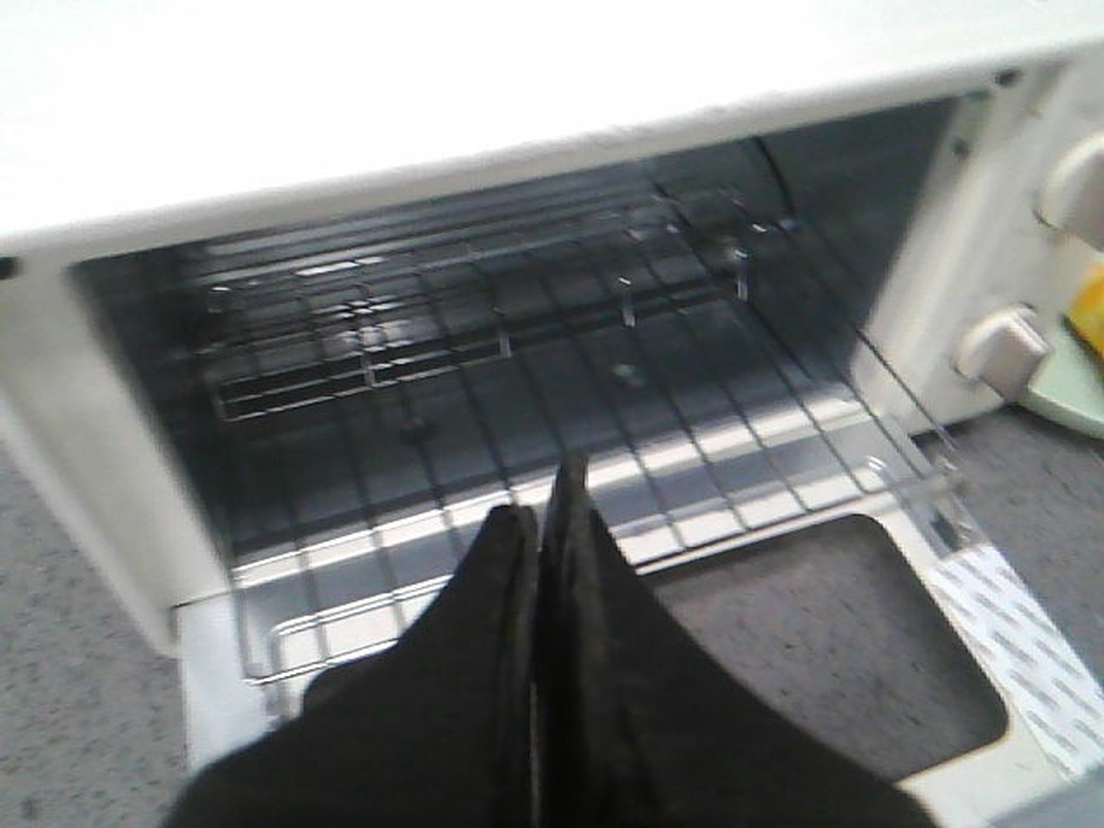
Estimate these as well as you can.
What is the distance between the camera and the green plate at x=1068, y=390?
About 415 mm.
